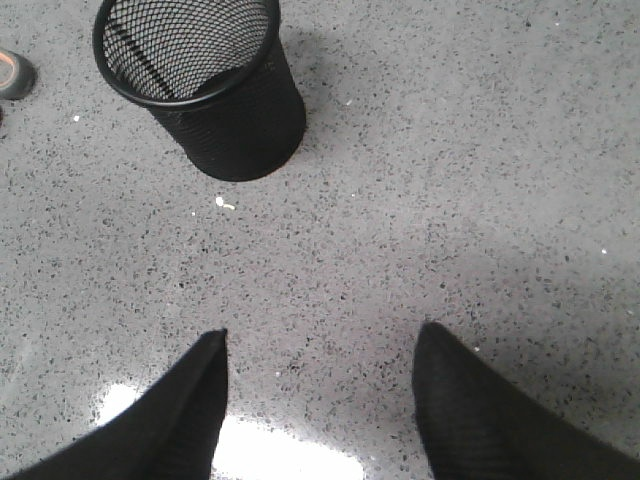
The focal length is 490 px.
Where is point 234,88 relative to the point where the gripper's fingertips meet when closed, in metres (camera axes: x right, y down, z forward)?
(-0.040, -0.094, 0.099)

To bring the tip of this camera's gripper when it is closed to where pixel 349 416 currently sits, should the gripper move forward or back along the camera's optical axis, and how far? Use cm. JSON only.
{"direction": "forward", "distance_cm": 14.0}

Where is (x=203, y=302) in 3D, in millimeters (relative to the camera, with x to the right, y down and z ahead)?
(-70, 43, 287)

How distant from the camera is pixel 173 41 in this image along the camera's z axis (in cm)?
28.1

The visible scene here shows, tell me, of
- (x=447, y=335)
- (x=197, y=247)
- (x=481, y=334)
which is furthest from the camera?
(x=197, y=247)

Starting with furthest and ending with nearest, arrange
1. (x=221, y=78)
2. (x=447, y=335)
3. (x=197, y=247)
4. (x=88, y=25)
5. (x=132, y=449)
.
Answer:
(x=88, y=25) > (x=221, y=78) > (x=197, y=247) > (x=447, y=335) > (x=132, y=449)

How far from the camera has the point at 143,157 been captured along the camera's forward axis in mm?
322

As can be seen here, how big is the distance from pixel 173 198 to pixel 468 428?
0.264 metres

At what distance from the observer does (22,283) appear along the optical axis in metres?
0.308

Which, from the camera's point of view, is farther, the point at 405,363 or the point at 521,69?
the point at 521,69

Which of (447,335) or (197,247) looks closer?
(447,335)

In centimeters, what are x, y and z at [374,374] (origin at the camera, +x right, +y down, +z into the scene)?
(2.7, 7.7, 26.2)

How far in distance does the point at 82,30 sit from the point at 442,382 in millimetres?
379

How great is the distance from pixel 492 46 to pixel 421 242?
5.37 inches

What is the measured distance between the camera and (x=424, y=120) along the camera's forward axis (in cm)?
30.3

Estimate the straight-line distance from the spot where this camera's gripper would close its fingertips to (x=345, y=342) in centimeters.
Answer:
15.5

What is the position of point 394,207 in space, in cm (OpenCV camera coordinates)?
(4.2, -1.3, 28.8)

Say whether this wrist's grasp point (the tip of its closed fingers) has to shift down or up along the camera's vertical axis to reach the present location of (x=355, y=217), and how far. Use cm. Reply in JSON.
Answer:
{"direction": "up", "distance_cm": 3.9}

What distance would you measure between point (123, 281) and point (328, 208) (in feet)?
0.433

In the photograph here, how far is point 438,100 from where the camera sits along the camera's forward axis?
305mm

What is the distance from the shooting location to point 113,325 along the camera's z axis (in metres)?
0.291

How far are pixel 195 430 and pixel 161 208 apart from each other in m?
0.243

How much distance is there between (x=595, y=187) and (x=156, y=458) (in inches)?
10.89

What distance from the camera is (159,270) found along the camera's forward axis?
29.7 centimetres

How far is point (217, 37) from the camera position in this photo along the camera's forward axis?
296 mm

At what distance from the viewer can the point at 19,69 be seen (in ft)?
1.140

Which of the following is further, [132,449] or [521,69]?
[521,69]
